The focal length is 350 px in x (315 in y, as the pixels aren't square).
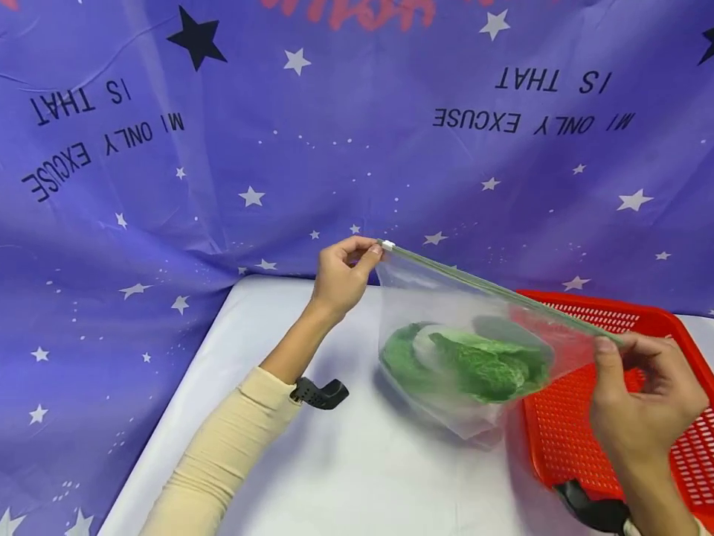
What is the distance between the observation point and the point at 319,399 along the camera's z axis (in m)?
0.39

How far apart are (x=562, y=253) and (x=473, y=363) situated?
41.5 cm

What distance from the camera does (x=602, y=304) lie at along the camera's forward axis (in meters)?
0.64

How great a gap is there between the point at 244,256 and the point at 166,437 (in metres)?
0.37

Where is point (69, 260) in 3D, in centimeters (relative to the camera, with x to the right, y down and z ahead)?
(-32.8, -1.0, 38.3)

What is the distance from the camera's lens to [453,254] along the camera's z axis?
0.71 meters

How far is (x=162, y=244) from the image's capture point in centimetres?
54.8

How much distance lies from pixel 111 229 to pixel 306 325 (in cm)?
27.2

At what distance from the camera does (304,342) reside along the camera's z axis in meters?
0.39

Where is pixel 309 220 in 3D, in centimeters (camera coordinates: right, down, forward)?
(-8.9, -9.8, 64.4)

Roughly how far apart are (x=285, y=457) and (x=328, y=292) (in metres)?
0.32

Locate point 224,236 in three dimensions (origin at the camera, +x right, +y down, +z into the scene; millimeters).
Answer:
(-247, -65, 640)

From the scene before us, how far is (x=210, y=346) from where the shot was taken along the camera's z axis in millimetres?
634

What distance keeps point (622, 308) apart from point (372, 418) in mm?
485

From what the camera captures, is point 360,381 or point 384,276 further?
point 360,381

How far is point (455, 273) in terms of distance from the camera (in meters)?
0.39

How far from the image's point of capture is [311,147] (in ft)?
1.70

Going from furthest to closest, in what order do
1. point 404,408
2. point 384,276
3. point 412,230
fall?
point 412,230
point 404,408
point 384,276

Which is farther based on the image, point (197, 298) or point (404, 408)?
point (197, 298)

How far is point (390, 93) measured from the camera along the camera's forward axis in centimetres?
47.2

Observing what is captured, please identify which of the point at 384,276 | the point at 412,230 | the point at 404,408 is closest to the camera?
the point at 384,276

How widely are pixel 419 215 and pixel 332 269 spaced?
0.906ft
